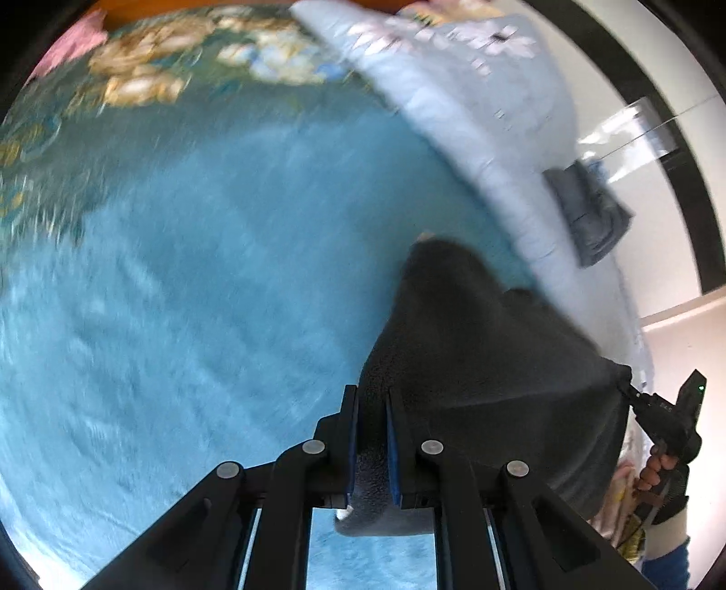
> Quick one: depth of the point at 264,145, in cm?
20.6
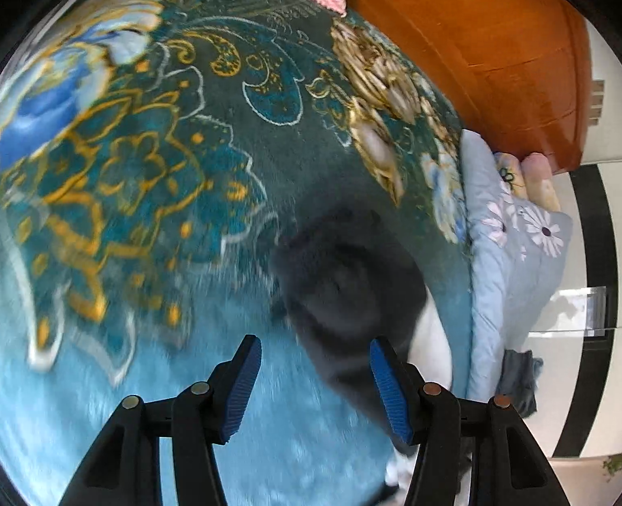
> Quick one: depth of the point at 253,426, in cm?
12.1
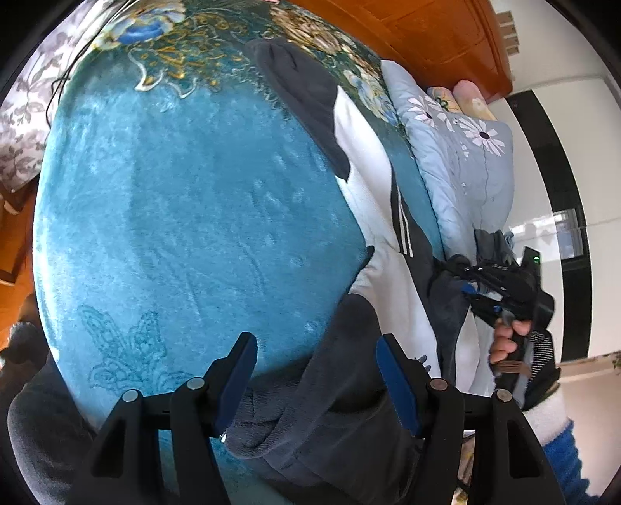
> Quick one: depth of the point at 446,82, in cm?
72.4
